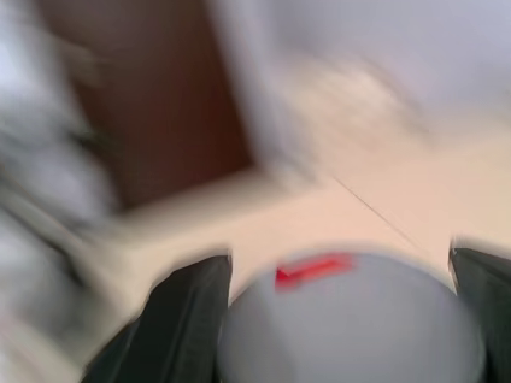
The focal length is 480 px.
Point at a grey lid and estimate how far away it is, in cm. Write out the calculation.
Position in the image: (352, 355)
Edge pixels: (218, 361), (483, 361)
Span in the image = 483 - 218 = 265 px
Real span ≈ 4.4 cm
Depth = focal length * real span / span in the image = 480 * 4.4 / 265 = 8.0 cm
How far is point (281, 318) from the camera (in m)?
0.086
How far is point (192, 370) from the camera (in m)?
0.068
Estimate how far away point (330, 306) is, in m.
0.088
